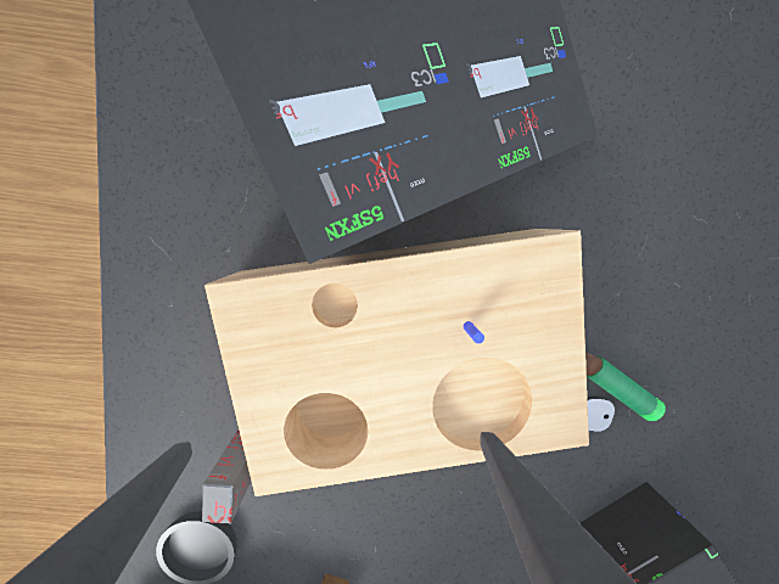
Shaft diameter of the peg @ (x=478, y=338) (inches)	0.2
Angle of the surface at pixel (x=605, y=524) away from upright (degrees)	0
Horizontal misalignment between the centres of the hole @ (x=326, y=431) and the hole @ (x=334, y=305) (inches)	2.7
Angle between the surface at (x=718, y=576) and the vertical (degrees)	90
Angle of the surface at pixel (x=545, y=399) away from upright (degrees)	90
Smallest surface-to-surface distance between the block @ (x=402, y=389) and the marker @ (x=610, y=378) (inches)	0.3
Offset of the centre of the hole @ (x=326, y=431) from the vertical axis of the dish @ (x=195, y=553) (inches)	6.0
